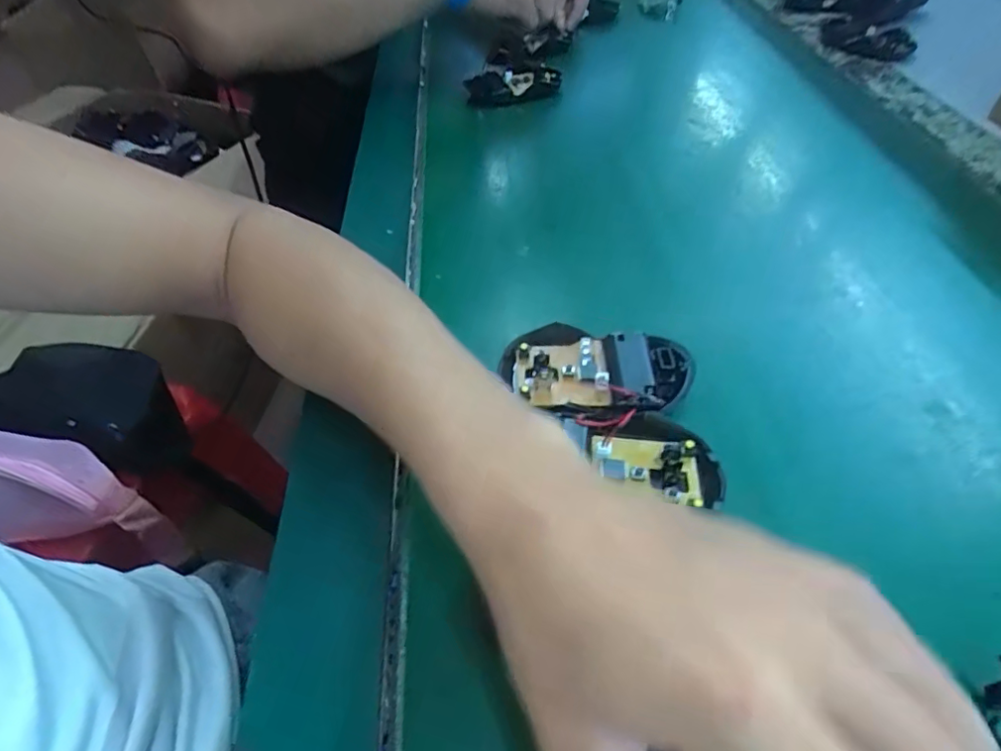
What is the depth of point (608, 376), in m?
0.285
